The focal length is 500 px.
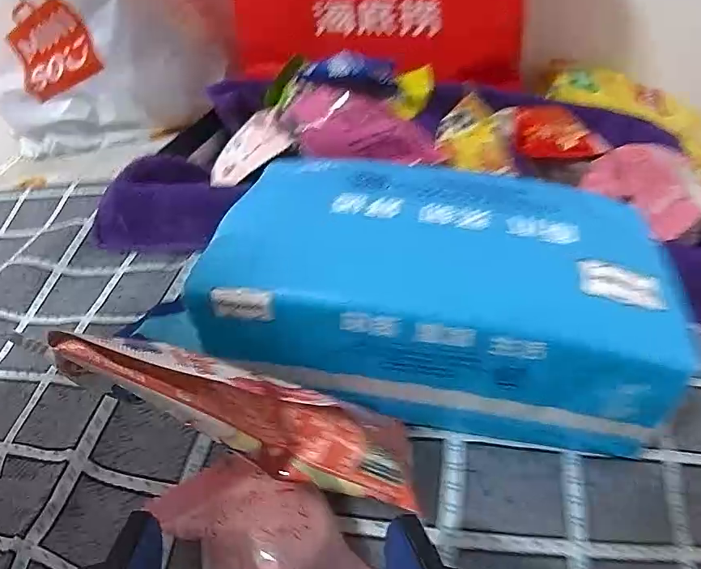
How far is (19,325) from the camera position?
0.708ft

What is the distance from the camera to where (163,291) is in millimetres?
225

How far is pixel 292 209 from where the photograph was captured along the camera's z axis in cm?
16.4

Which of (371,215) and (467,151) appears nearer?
(371,215)

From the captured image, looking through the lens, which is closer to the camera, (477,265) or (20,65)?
(477,265)

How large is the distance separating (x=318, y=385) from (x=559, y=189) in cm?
11.5

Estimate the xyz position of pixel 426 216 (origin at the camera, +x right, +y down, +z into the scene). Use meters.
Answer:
(0.024, -0.022, 0.157)

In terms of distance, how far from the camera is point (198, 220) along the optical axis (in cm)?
23.6

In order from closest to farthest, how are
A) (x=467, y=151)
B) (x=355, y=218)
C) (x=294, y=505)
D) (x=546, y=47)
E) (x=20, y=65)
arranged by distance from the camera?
(x=294, y=505)
(x=355, y=218)
(x=467, y=151)
(x=20, y=65)
(x=546, y=47)

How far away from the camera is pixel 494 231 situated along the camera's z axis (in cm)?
15.0

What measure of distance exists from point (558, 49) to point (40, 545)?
53.9 cm

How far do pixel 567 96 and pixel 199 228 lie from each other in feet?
1.007

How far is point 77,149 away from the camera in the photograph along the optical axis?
0.421 m

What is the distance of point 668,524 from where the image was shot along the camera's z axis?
0.129 meters

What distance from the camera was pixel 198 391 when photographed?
11.3 centimetres

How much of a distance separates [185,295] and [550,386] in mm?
110

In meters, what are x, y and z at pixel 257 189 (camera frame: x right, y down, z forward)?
(-0.033, -0.036, 0.180)
